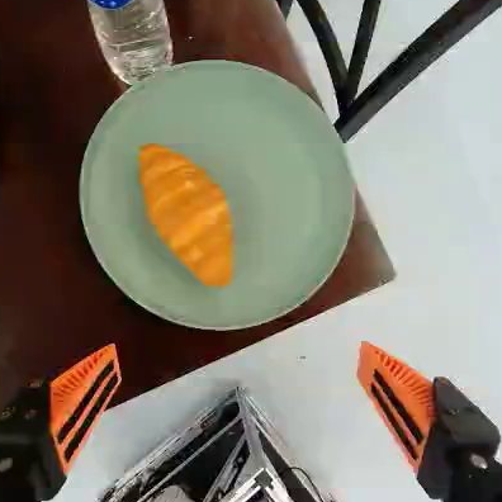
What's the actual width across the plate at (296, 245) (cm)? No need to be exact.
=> 26 centimetres
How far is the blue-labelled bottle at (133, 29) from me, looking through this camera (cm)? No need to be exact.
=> 24 centimetres
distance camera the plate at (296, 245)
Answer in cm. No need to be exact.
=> 29 centimetres
